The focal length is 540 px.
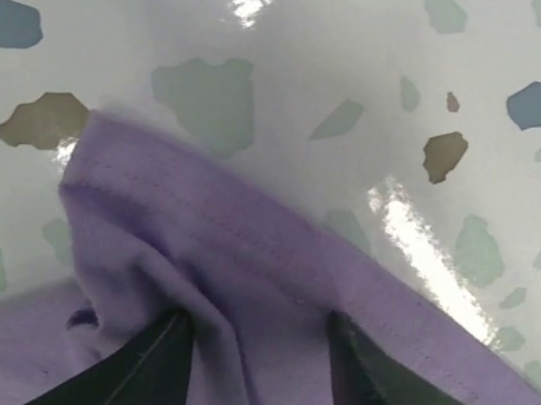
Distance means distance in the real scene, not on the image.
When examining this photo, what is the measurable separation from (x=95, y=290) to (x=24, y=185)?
3.3cm

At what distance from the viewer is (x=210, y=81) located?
0.443ft

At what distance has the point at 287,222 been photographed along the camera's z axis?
141 mm

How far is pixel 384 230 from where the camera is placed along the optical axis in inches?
5.68

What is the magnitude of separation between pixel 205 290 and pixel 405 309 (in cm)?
5.5

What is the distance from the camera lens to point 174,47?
0.133 m

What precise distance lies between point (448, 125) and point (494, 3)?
3.0 cm

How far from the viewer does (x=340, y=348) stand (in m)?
0.115

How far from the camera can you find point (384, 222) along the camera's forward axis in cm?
14.4

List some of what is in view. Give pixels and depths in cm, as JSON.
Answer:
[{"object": "glossy table", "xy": [294, 47], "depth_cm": 13.3}]

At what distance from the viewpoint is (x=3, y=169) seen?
0.142 meters

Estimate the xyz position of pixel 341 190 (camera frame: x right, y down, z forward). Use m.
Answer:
(0.019, -0.003, 0.142)

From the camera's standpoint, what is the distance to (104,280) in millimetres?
143

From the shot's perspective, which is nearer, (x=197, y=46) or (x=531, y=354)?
(x=197, y=46)

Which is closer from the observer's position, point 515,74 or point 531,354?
point 515,74

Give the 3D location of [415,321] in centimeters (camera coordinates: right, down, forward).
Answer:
(4.1, 3.3, 14.9)

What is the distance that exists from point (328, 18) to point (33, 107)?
76 millimetres
